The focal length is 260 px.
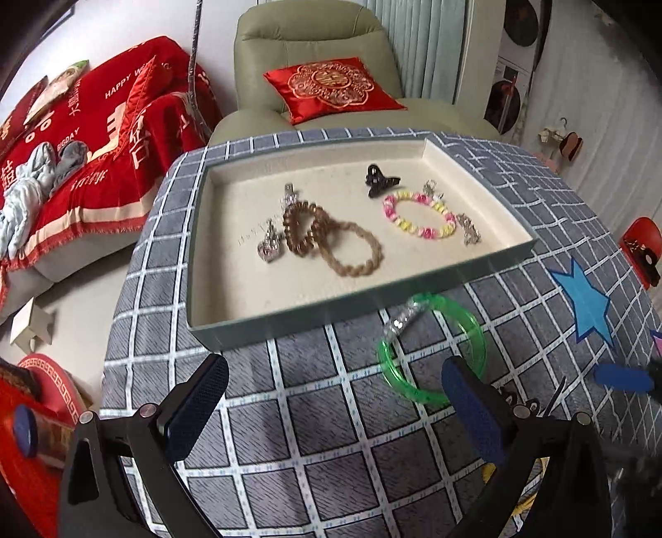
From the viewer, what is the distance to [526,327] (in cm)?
16.7

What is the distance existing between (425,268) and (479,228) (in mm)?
98

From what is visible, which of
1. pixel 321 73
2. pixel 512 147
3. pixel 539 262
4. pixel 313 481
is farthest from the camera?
pixel 321 73

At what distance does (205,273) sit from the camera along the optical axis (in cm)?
17.8

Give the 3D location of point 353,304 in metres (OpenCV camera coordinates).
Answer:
(0.012, 0.013, 0.155)

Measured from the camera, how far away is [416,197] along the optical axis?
0.246 metres

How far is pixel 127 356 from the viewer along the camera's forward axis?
145mm

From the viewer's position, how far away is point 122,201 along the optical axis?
60.9 centimetres

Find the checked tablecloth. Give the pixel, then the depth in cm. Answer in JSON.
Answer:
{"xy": [315, 414], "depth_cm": 13.5}

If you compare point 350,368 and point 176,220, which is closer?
point 350,368

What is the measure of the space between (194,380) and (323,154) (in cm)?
28.0

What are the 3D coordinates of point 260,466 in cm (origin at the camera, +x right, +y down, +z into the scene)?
(-4.2, 10.5, 11.5)

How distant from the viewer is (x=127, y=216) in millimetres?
646

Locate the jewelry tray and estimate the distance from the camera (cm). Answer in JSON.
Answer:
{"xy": [339, 313], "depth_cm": 15.8}

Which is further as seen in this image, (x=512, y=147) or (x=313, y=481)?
(x=512, y=147)

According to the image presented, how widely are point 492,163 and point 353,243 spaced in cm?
34.0

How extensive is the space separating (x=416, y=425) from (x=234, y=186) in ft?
0.955

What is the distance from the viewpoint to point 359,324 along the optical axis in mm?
171

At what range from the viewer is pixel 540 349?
154mm
